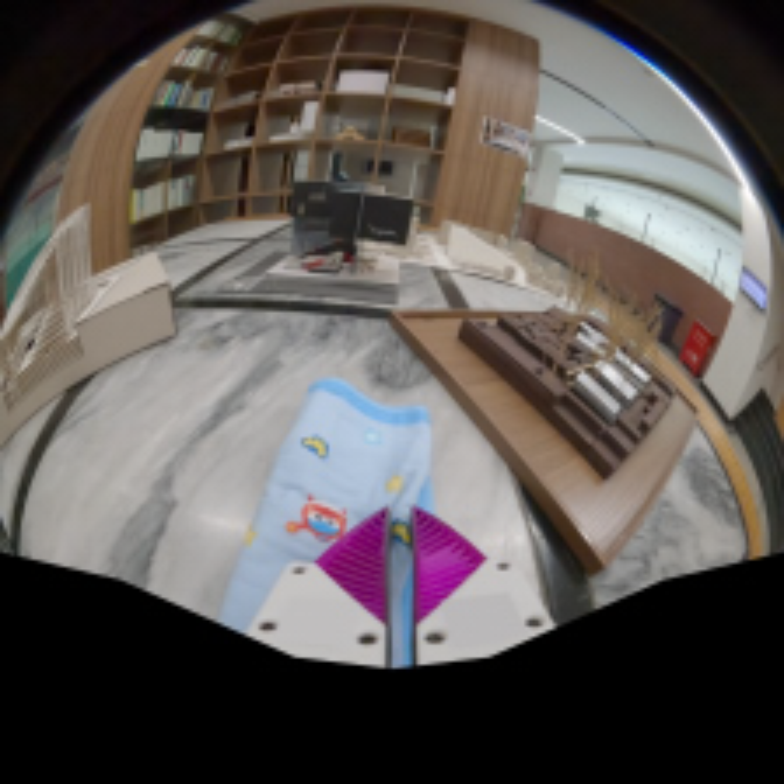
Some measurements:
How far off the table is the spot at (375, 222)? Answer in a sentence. It's 13.6 cm up.
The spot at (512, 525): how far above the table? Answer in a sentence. Its height is 0.0 cm.
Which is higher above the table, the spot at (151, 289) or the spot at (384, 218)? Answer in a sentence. It's the spot at (384, 218).
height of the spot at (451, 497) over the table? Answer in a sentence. Its height is 0.0 cm.
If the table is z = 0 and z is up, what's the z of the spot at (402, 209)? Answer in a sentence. Its height is 16.8 cm.
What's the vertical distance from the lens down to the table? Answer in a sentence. The camera is at 20.8 cm.
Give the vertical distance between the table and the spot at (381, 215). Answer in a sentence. Its height is 15.0 cm.
